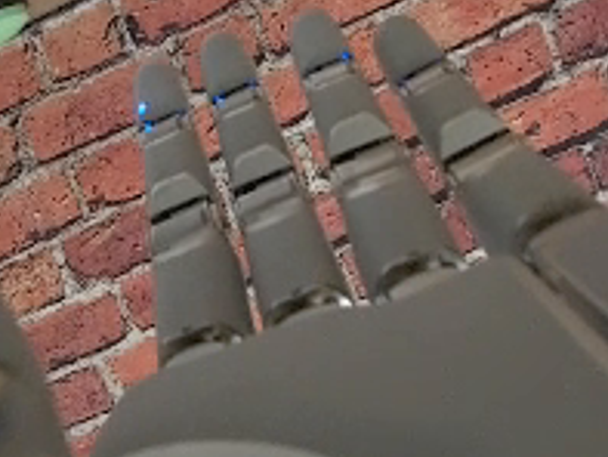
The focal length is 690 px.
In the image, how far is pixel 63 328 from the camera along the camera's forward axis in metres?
0.781

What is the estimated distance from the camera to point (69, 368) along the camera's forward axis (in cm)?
79.2

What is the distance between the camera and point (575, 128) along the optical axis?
0.809 meters

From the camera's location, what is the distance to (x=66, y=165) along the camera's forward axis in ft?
2.430

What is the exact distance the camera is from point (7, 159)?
2.397 feet

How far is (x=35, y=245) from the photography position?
755mm

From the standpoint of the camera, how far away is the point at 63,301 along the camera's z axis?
77.3 cm

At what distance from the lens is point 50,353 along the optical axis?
0.785 meters
